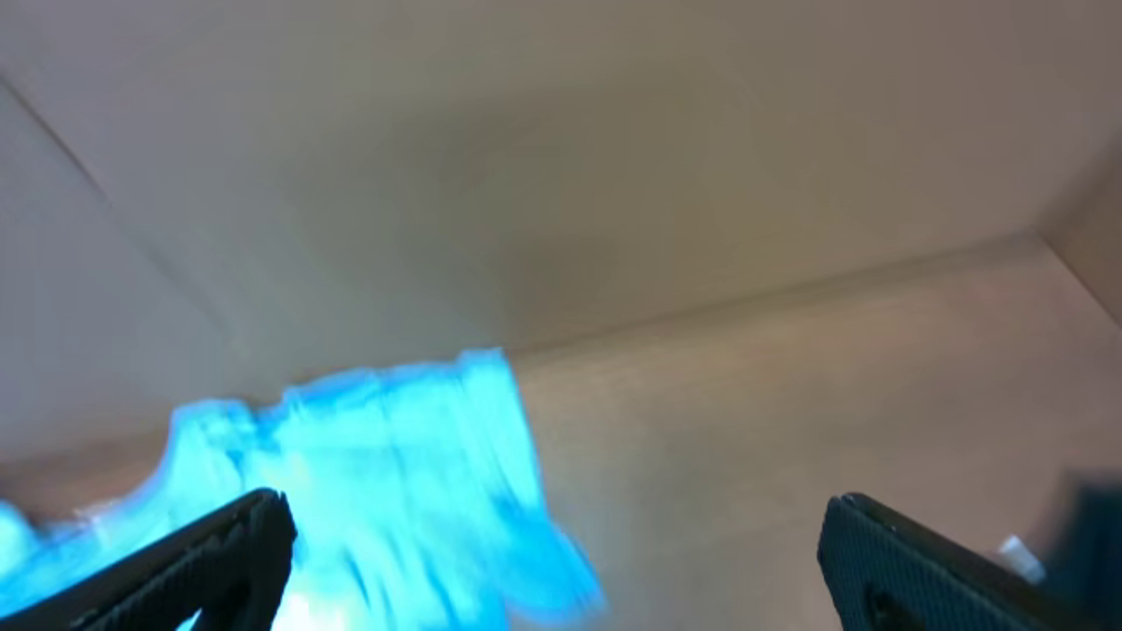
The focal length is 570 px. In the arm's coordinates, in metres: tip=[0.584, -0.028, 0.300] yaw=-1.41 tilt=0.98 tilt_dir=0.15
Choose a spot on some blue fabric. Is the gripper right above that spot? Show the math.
Blue fabric: pixel (391, 447)
Spot straight below the gripper: (548, 621)
Gap right in the image ≈ -0.115 m
Gap up in the image ≈ 0.110 m
Image right, in the arm's axes = (cos(yaw), sin(yaw)) = (cos(-1.41), sin(-1.41)) = (0.160, -0.987)
Image up, in the arm's axes = (-sin(yaw), cos(yaw)) = (0.987, 0.160)
Move = gap right × image right + gap up × image up = -0.115 × (0.160, -0.987) + 0.110 × (0.987, 0.160) = (0.090, 0.131) m
Target = tip + move = (0.584, -0.028) + (0.090, 0.131) = (0.674, 0.103) m
Distance to move = √(0.090² + 0.131²) = 0.159 m
Lined up (within 0.02 m)? 0.159 ≥ 0.02, so no
